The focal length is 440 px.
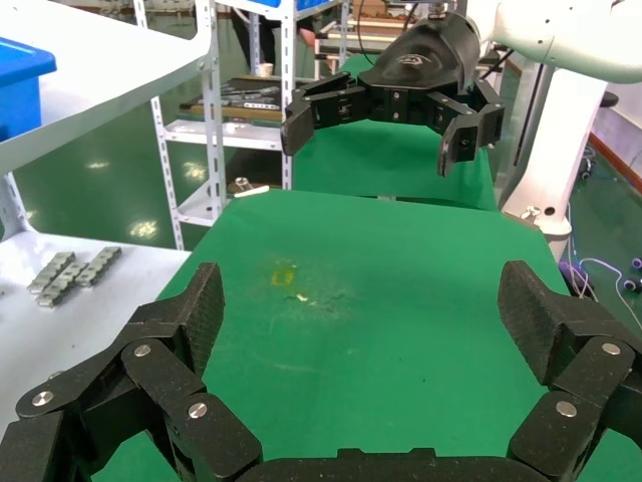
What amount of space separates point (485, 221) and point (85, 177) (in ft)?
8.786

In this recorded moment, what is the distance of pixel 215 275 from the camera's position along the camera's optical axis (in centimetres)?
14.9

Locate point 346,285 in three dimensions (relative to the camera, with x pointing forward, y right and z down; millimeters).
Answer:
(665, 39, 68)

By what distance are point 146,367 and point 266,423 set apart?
1.298 ft

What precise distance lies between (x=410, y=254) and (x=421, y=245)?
0.126 feet

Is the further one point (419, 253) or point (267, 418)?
point (419, 253)

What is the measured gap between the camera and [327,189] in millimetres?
1457

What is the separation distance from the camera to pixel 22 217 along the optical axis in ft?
3.192

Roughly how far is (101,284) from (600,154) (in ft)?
12.504

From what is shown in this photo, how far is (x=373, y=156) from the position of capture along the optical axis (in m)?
1.389

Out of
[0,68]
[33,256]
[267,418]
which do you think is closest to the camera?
[0,68]

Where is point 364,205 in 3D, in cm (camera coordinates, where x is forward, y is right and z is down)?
(88.6, 8.9, -7.2)

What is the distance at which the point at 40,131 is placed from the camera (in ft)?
1.223

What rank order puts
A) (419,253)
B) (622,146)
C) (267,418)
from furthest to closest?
1. (622,146)
2. (419,253)
3. (267,418)

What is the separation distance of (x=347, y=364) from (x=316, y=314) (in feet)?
0.315

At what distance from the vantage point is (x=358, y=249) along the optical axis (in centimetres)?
75.2

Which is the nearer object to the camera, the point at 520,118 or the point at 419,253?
the point at 419,253

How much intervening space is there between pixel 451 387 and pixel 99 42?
2.135 feet

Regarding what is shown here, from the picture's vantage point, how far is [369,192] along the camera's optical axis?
57.00 inches

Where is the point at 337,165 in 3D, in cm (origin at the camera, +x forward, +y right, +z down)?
(141.5, 5.4, -24.4)

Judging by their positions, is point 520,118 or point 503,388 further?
point 520,118

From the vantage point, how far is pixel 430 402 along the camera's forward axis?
1.609ft

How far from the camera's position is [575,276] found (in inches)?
83.57
